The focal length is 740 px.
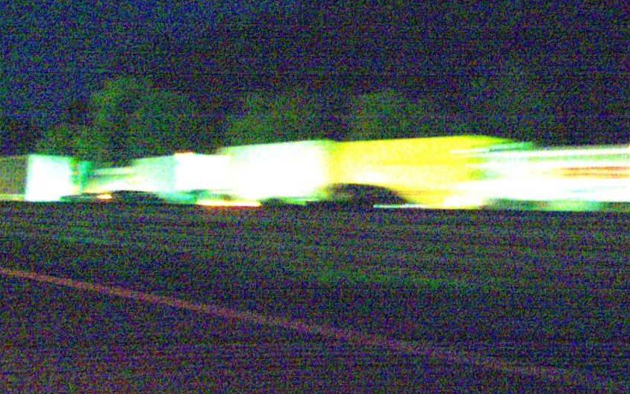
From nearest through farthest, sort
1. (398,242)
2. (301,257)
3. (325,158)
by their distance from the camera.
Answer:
(398,242), (301,257), (325,158)

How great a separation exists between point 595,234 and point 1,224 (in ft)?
51.6

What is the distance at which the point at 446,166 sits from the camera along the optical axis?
92.1 feet

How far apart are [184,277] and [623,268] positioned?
7299 millimetres

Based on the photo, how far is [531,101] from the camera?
139 feet

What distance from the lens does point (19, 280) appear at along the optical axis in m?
13.0

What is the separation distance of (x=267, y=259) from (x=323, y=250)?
106 centimetres

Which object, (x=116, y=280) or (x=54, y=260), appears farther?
(x=54, y=260)

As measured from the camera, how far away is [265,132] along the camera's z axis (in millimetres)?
56000

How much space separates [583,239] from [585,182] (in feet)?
44.3

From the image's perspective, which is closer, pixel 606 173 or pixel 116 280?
pixel 116 280

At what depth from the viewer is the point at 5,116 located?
25130mm

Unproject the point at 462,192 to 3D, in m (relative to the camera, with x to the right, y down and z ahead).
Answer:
(4.67, -0.15, 23.11)

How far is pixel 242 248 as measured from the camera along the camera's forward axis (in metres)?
11.5

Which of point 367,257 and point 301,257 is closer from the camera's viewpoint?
point 367,257

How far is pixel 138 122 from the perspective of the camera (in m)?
65.7

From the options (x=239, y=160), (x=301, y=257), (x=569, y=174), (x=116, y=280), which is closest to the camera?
(x=301, y=257)

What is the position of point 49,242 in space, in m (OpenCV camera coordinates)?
(-5.35, 0.91, 16.88)

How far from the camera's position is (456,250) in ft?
26.8

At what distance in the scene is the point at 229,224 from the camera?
11.8 metres

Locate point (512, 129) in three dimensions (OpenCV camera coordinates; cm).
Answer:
(1138, -378, 4163)

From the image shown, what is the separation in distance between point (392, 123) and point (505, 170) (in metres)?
24.3

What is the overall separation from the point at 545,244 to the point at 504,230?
0.50m
